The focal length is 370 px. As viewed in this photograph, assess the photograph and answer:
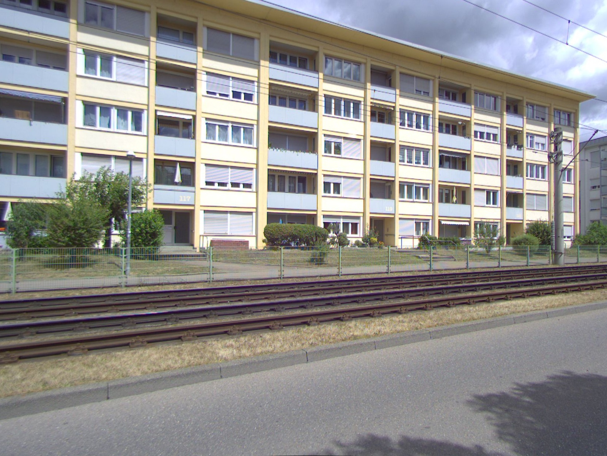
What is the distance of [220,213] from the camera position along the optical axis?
22641 millimetres

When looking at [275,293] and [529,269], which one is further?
[529,269]

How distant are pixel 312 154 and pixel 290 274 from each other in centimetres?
1282

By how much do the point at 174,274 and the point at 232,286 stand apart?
135 inches

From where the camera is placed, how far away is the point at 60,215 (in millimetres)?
13091

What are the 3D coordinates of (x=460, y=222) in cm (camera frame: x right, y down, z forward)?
(1319, -41, 3099)

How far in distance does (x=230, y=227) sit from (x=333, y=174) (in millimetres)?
7927

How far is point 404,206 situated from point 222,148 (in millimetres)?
13908

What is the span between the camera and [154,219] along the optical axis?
53.5 ft

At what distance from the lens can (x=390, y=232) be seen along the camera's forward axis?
27414mm

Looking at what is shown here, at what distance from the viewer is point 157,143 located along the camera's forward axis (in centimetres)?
2106

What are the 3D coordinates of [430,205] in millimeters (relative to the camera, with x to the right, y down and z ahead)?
(9865, -1663, 28742)

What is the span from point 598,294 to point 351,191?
1819cm

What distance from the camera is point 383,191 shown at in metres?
28.3

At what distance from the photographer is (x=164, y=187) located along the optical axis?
21.1m

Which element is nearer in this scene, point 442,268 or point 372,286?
point 372,286

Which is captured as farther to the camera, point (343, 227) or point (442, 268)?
point (343, 227)

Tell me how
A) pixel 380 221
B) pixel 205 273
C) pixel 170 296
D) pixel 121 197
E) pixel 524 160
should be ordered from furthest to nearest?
pixel 524 160 → pixel 380 221 → pixel 121 197 → pixel 205 273 → pixel 170 296

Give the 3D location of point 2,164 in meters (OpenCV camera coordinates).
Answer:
(-15.21, -3.10, 19.34)

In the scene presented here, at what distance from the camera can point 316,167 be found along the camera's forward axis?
976 inches

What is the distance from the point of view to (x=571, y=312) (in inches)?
272

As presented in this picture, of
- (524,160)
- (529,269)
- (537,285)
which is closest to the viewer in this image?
(537,285)

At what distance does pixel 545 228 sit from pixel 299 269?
69.9 feet
